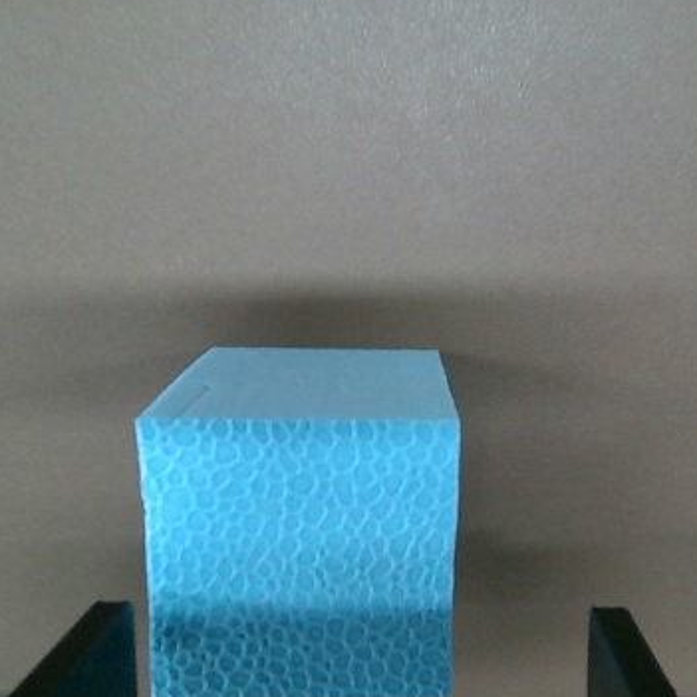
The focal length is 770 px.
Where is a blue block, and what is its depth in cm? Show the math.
Pixel: (302, 465)
Edges: (145, 526), (455, 526)
Size in pixels = 455 − 145 = 310 px
Physical size ≈ 5.7 cm
Distance from the camera = focal length × physical size / size in pixels = 770 × 5.7 / 310 = 14.2 cm
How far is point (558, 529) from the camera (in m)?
0.212
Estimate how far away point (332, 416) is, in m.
0.141
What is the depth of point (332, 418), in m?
0.141
